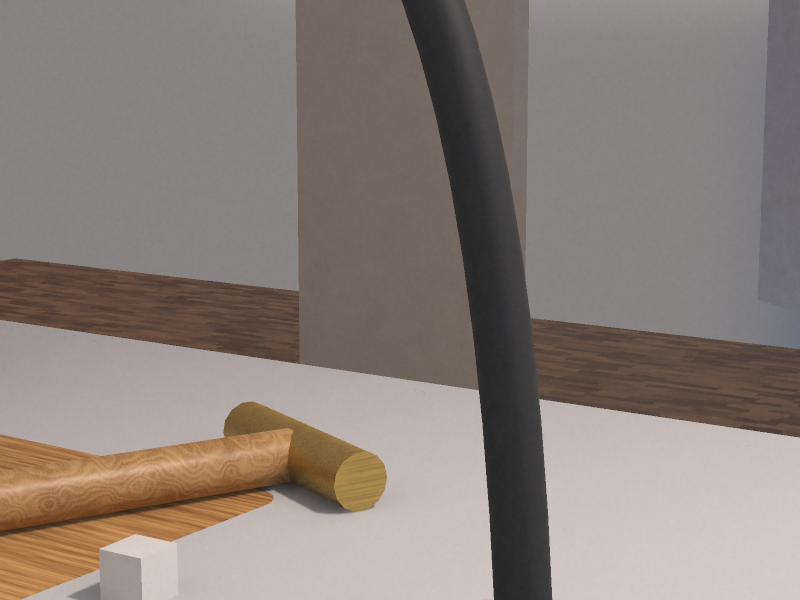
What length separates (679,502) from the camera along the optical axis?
0.705 metres

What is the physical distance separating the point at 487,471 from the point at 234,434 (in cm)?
42.0

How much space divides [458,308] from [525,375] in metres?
2.843

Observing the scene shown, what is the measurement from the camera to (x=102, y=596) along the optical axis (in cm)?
58.3

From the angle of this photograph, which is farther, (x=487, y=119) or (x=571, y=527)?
(x=571, y=527)

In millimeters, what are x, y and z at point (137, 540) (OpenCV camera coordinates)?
(-98, 90, 590)

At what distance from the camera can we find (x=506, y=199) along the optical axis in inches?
13.76

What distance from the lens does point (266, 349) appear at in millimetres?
5062

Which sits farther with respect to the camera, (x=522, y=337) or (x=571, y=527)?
(x=571, y=527)

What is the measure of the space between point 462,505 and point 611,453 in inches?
4.56

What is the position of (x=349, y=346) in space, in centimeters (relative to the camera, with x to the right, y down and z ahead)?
(-10.7, 9.9, 336.0)

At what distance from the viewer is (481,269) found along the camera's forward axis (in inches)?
13.74

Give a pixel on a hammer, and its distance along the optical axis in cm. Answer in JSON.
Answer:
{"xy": [196, 472], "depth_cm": 69.5}

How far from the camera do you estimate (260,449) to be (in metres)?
0.713

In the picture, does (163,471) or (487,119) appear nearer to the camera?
(487,119)

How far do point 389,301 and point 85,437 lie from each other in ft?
8.116

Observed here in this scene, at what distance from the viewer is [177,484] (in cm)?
69.0

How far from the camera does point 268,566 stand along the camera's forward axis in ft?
2.040
